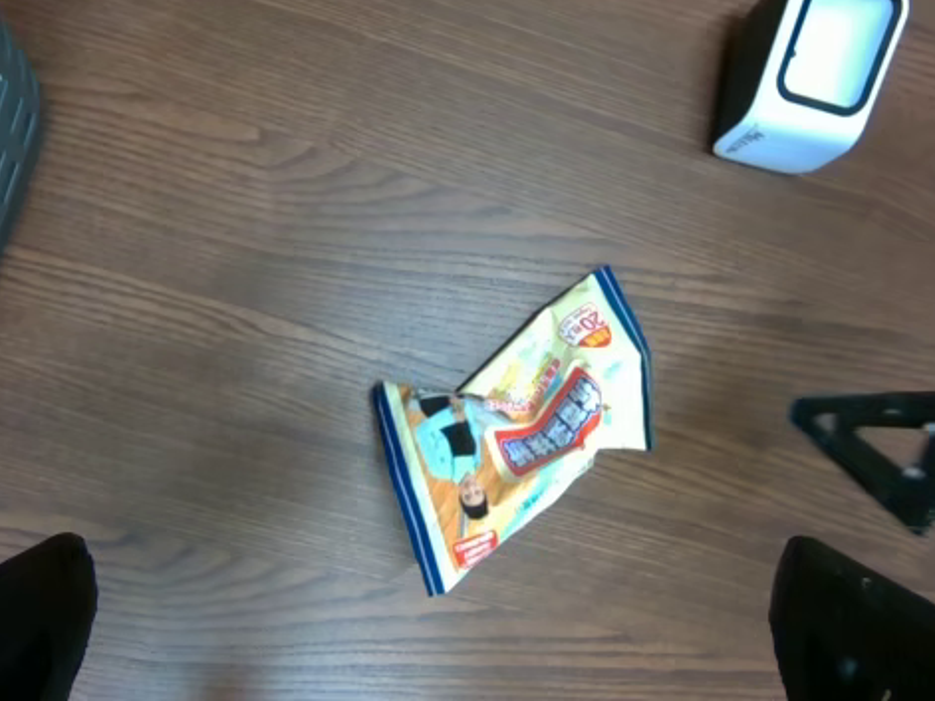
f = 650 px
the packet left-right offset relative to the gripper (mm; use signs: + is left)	-45
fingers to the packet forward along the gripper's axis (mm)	280
